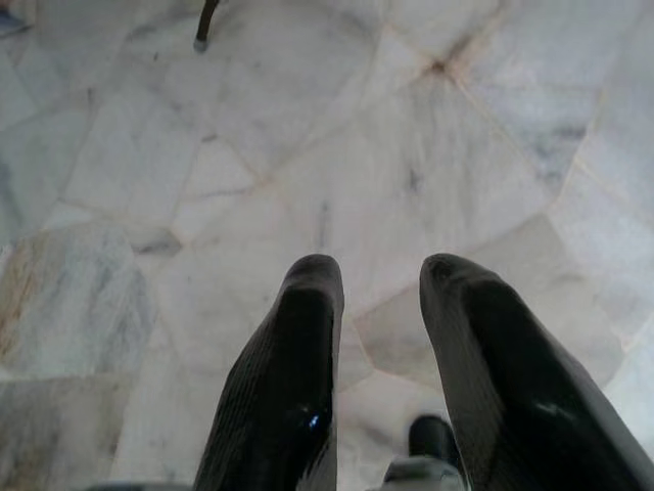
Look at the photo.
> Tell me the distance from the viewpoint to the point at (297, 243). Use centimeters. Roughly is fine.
75 centimeters.
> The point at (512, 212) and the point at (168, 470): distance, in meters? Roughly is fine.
0.73 meters.
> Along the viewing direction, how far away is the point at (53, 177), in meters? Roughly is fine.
0.93 meters.
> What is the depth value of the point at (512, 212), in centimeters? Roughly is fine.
66 centimeters.
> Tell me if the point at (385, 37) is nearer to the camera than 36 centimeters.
No.
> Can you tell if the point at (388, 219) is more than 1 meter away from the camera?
No.
